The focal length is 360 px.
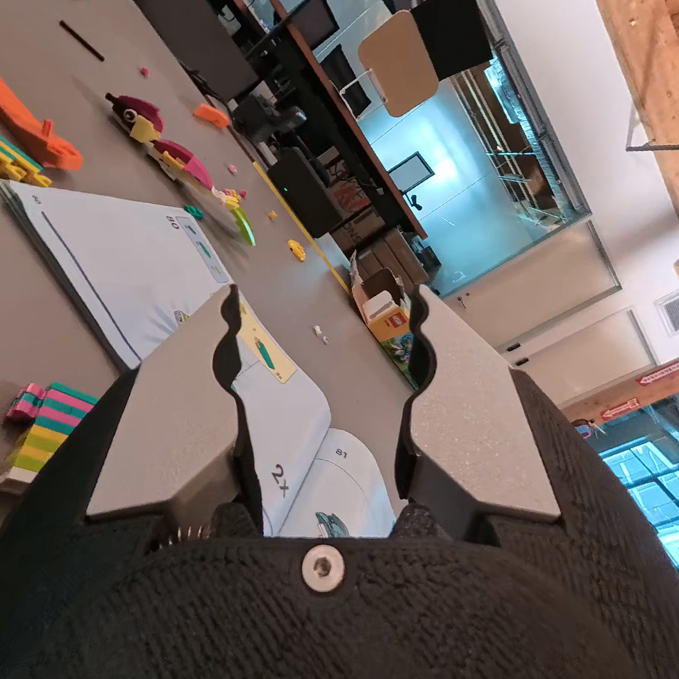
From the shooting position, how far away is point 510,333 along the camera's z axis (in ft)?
14.538

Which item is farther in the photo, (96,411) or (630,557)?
(96,411)

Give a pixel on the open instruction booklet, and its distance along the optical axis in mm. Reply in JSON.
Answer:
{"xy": [138, 260], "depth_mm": 187}

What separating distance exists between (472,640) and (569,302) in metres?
4.932

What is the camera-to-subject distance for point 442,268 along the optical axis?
4.154 meters

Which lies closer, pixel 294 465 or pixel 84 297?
pixel 84 297

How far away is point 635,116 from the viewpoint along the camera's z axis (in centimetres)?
328.6

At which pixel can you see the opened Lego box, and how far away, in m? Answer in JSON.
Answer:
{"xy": [385, 320], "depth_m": 0.554}

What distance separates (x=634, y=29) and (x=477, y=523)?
4589 millimetres

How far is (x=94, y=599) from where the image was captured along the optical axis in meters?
0.049

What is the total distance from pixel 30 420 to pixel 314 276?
1.235ft

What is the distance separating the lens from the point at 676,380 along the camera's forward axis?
3.040 m

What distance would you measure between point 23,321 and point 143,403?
0.084m

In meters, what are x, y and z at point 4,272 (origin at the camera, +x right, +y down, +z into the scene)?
(-0.123, -0.025, 0.127)

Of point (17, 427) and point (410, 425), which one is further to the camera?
point (17, 427)

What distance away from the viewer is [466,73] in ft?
10.988

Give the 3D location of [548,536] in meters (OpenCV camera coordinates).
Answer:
(0.033, 0.031, 0.061)

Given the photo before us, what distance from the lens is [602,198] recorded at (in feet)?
11.950

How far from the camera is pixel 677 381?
304.3cm
